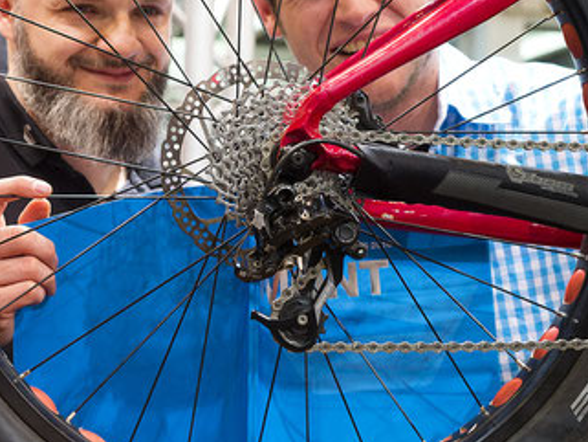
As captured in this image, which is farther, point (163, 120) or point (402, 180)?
point (163, 120)

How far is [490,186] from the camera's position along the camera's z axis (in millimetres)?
1127

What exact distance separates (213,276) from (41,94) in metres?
0.51

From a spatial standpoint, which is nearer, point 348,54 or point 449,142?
point 449,142

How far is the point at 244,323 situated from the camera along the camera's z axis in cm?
139

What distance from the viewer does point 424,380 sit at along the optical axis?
140cm

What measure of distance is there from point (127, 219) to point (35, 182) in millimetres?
116

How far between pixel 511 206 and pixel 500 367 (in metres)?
0.32

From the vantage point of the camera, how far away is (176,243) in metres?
1.39

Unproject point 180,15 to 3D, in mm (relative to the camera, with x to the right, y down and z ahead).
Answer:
(-316, -572, 3230)

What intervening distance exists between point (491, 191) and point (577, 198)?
0.09 metres

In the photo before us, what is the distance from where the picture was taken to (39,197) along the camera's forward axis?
1.33m

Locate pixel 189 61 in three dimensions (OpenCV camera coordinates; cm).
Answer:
(-26, -40, 292)

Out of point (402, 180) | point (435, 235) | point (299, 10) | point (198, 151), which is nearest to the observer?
point (402, 180)

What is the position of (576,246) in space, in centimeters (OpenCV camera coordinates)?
(30, 3, 122)

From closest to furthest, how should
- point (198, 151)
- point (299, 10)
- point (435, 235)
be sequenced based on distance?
point (435, 235) < point (299, 10) < point (198, 151)

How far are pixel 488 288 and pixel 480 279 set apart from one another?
52 mm

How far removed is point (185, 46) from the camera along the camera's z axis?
2917mm

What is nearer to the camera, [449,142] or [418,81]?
[449,142]

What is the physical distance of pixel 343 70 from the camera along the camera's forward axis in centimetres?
115

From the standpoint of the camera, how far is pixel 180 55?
3.48m

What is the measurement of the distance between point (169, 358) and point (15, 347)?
7.0 inches

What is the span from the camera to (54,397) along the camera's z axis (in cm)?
135
